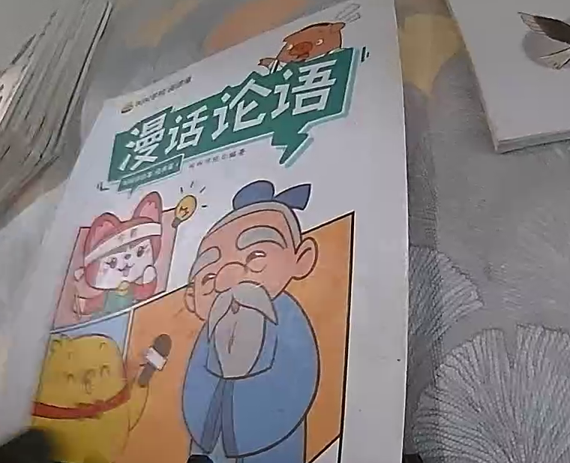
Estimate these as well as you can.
In this picture, how far from the camera is the surface at column 360, row 359?
(1) 67 mm (2) 343 mm (3) 199 mm (4) 115 mm
Answer: 4
Compute the depth of the surface at column 104, row 433 in camera coordinates.
(1) 236 mm (2) 153 mm
Answer: 2
I'm trying to figure out if the surface at column 556, row 64 or the surface at column 487, row 5 is closer to the camera. Which?
(1) the surface at column 556, row 64 (2) the surface at column 487, row 5
Answer: 1
Give me the direct distance from the surface at column 203, row 224 to the surface at column 379, row 253.
(1) 70 mm (2) 127 mm
Answer: 1
What's the z-distance of the surface at column 380, row 111 from the camera?
(1) 71 mm (2) 148 mm (3) 214 mm (4) 102 mm
Answer: 2
Give me the depth of the surface at column 379, row 253.
(1) 126 mm (2) 65 mm (3) 245 mm (4) 34 mm
Answer: 1
How far is it from the surface at column 360, row 359 over to the surface at column 104, row 433?
(1) 105 mm (2) 60 mm (3) 184 mm (4) 321 mm
Answer: 1
distance from the surface at column 487, row 5 to the surface at column 380, row 111?
(1) 63 mm (2) 28 mm
Answer: 1
